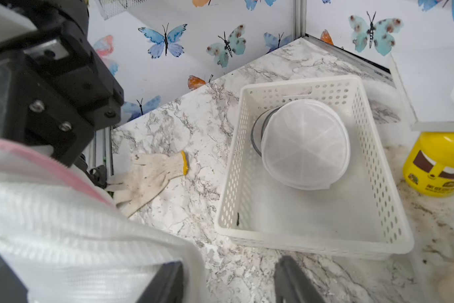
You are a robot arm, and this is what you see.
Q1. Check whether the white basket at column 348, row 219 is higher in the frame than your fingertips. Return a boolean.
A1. True.

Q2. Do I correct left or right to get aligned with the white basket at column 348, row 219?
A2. Right.

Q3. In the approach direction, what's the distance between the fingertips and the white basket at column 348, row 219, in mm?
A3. 216 millimetres.

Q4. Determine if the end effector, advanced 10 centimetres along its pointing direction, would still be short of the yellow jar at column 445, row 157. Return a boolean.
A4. True

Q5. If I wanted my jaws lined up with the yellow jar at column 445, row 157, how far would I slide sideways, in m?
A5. Right by 0.289 metres.

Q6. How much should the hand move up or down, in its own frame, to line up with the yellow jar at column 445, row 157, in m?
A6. Down by 0.057 metres.

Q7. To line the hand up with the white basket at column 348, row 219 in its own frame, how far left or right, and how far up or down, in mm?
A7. Right by 204 millimetres and down by 179 millimetres.

